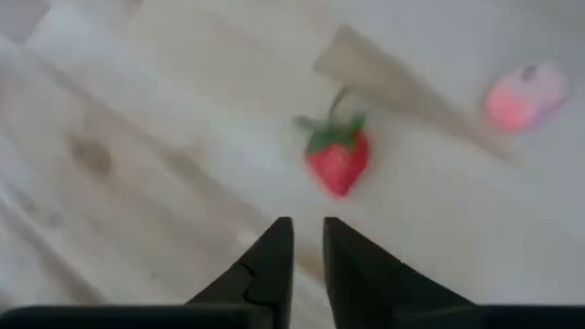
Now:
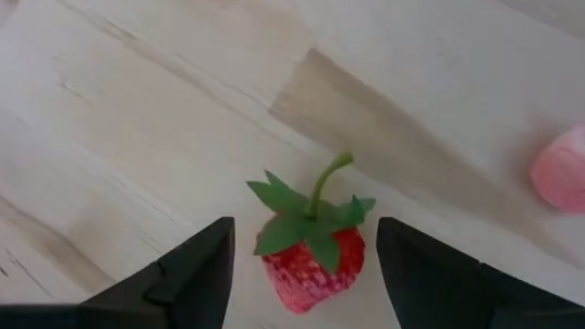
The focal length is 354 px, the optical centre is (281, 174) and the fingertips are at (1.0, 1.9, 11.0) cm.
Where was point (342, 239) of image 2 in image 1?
[354, 137]
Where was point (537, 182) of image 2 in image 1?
[487, 111]
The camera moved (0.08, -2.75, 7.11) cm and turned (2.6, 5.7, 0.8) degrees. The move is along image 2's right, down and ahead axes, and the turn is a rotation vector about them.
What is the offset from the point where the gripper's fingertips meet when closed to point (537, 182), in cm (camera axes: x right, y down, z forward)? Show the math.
In image 1: (487, 111)
Lens distortion: small
Without the rotation = (487, 111) rotated by (-2.6, -5.7, -0.8) degrees = (440, 128)
Shift in x = 440 − 537 = -97 px
Pixels from centre = 440 − 281 = 159 px
Depth = (focal length × move right − pixels from centre × move ahead) / shift = (354 × 0.08 − 159 × 7.11) / (-97) = (28.32 − 1130.49) / (-97) = -1102.17 / (-97) = 11.4 cm
Right of the camera = (x − centre x) × depth / focal length = (537 − 281) × 11.4 / 354 = 8.2 cm
Down from the camera = (y − centre y) × depth / focal length = (182 − 174) × 11.4 / 354 = 0.3 cm
From the fingertips = (right, down, depth) − fingertips = (8.2, 0.3, 11.4) − (1.0, 1.9, 11.0) = (7.2, -1.6, 0.4) cm
Would the fingertips close on that exact spot? no
